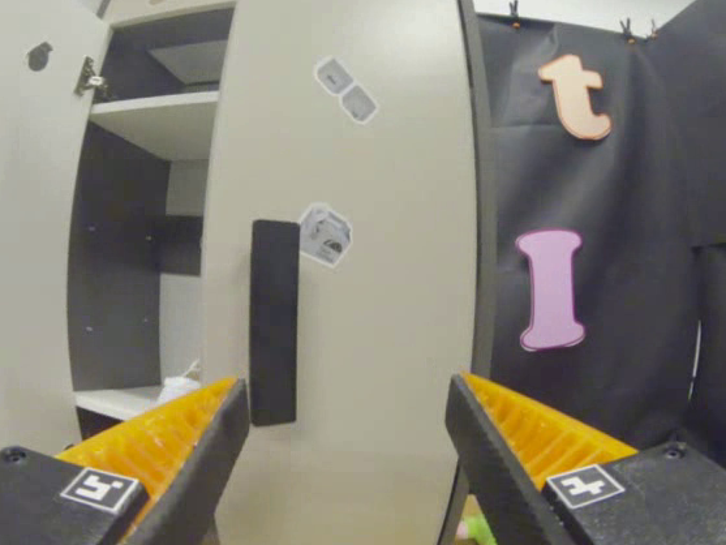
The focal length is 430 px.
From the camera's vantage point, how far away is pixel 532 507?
74 mm

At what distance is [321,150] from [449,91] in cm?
17.8

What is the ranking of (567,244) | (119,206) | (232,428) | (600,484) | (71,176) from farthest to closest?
(567,244) > (119,206) > (71,176) > (232,428) > (600,484)

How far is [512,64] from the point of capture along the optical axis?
3.141 ft

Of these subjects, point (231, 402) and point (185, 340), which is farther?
point (185, 340)

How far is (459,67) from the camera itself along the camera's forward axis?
39.8 centimetres

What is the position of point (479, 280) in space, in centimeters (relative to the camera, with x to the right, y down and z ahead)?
(11.6, 1.2, 40.7)

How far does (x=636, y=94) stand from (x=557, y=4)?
0.432 meters

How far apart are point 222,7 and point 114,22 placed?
0.603 feet

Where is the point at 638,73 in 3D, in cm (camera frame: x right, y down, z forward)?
(84.6, -62.8, 90.5)

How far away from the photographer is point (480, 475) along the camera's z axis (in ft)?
0.368

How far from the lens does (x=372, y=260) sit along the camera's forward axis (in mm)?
342

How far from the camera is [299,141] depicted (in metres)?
0.300

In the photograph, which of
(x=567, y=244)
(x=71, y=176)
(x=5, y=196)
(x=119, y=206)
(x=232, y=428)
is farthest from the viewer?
(x=567, y=244)

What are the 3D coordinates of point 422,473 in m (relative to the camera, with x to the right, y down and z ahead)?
(0.064, 0.237, 0.381)

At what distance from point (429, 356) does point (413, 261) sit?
102 millimetres

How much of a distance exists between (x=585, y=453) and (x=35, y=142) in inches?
22.07

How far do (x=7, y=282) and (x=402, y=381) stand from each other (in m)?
0.433

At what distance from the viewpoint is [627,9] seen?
931mm

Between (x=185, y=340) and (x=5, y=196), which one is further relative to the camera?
(x=185, y=340)

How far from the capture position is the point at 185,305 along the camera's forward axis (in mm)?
696

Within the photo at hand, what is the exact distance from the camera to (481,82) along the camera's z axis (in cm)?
40.8

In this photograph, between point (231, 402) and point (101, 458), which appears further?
point (231, 402)
